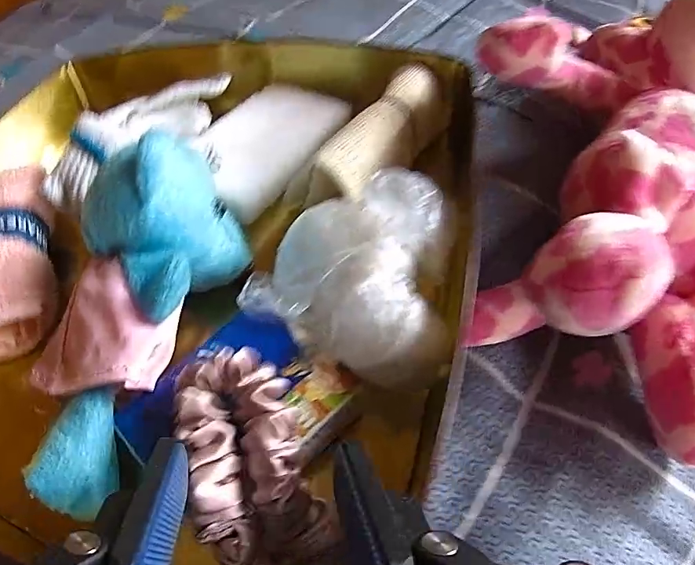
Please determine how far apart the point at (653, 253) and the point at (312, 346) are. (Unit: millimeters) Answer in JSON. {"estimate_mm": 115}
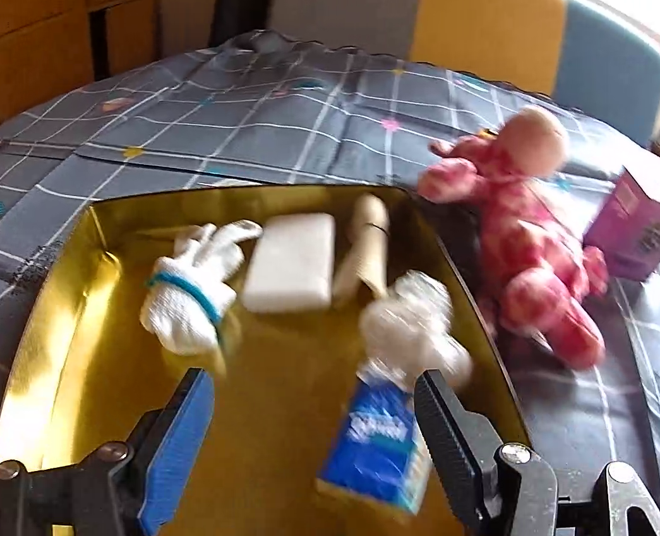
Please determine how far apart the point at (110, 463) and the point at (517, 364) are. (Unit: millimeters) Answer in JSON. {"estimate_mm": 280}
